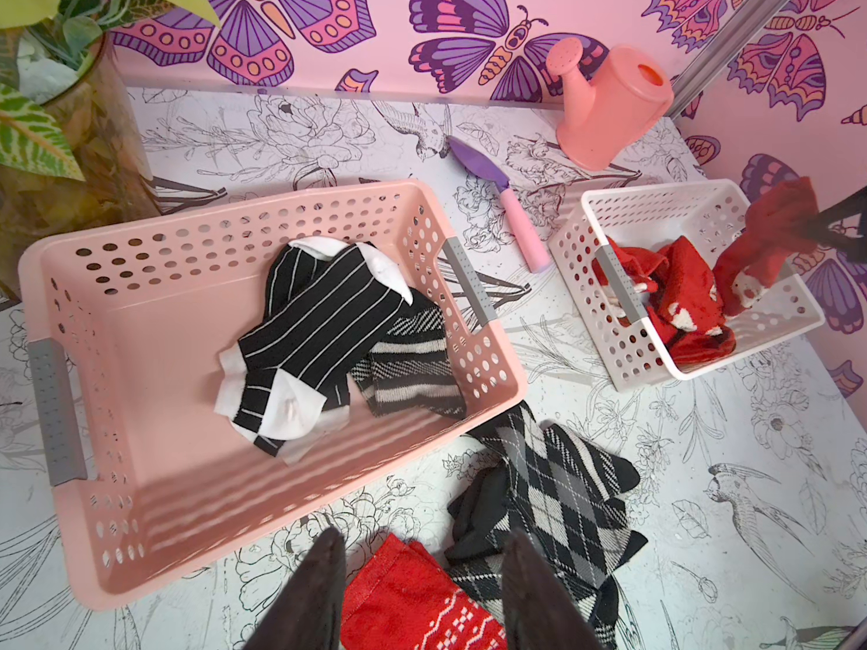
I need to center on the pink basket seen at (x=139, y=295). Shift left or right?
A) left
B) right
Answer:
A
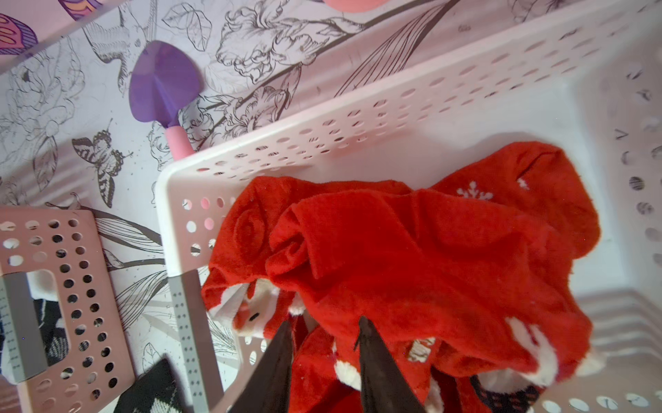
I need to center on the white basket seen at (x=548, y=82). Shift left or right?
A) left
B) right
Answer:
B
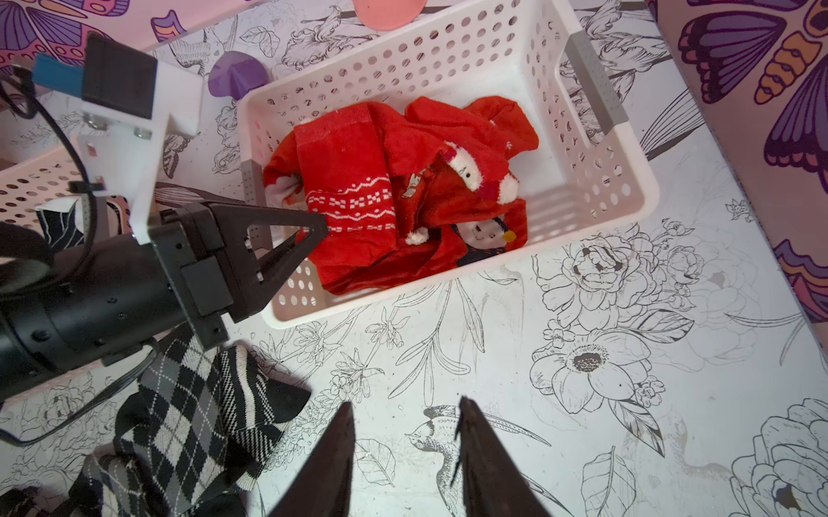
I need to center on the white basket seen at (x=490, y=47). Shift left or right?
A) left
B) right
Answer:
B
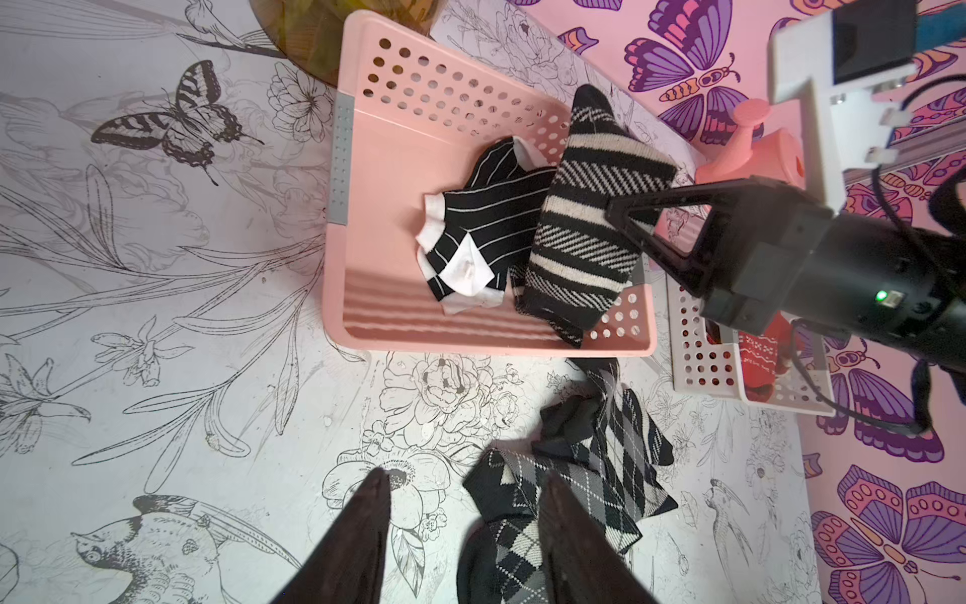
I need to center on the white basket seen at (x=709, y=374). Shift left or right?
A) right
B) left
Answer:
A
